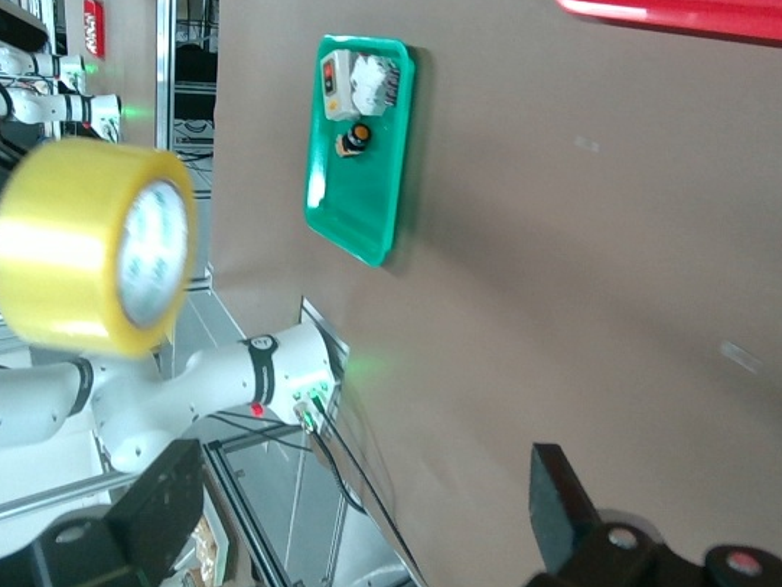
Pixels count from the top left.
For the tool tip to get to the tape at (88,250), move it 12 centimeters left, 5 centimeters up and 7 centimeters forward.
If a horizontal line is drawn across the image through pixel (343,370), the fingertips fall below it.
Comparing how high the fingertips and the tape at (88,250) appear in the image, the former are lower.
